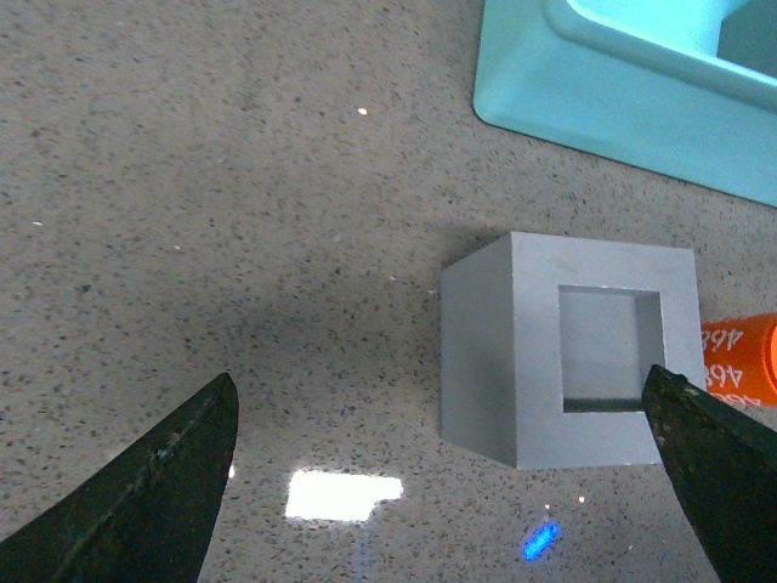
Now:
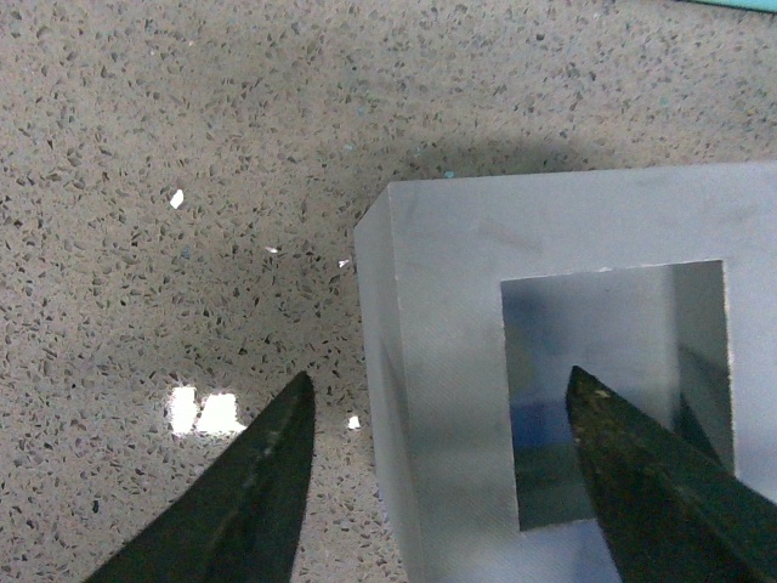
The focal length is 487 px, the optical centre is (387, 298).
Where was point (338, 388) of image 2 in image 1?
[421, 372]
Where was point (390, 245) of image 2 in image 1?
[508, 261]
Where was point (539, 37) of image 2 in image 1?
[554, 175]
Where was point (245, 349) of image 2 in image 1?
[366, 338]
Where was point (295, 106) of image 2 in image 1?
[413, 193]
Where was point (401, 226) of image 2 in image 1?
[516, 251]
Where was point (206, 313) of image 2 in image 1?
[345, 311]
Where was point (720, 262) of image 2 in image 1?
[658, 293]
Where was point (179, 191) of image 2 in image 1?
[339, 232]
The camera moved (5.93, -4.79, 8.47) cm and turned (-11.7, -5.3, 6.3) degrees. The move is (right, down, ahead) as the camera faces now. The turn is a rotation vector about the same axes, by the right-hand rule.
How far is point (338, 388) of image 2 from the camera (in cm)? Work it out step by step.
Match in image 1: (421, 372)
Lens distortion: small
Corrected for the turn = (421, 372) rotated by (11.7, 5.3, -6.3) degrees = (469, 266)
Parallax in x = 469 − 338 = 131 px
Pixels from centre = 469 − 387 = 82 px
Depth = (focal length × move right − pixels from centre × move ahead) / parallax = (487 × 5.93 − 82 × 8.47) / 131 = (2887.91 − 694.54) / 131 = 2193.37 / 131 = 16.7 cm
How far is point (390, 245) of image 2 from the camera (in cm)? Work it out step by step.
Match in image 1: (508, 261)
Lens distortion: small
Corrected for the turn = (508, 261) rotated by (11.7, 5.3, -6.3) degrees = (552, 139)
Parallax in x = 552 − 390 = 162 px
Pixels from centre = 552 − 387 = 165 px
Depth = (focal length × move right − pixels from centre × move ahead) / parallax = (487 × 5.93 − 165 × 8.47) / 162 = (2887.91 − 1397.55) / 162 = 1490.36 / 162 = 9.2 cm
